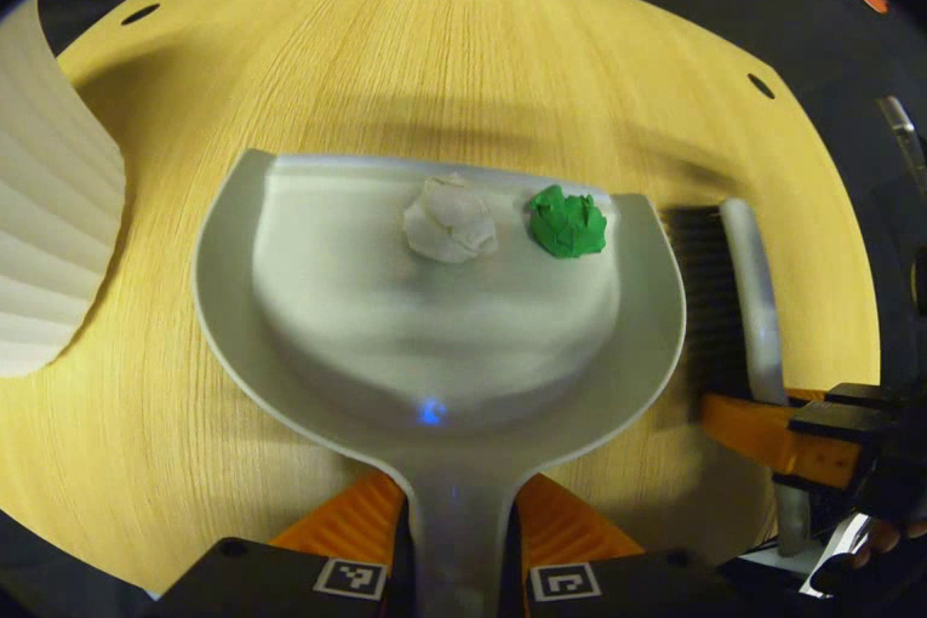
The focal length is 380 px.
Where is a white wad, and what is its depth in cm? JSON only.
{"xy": [450, 219], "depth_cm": 16.0}
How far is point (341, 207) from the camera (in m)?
0.172
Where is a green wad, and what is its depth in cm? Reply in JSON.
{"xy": [566, 222], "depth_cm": 17.3}
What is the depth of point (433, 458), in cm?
12.1
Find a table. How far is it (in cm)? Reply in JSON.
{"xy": [187, 436], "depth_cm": 14.4}
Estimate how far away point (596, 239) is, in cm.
17.7
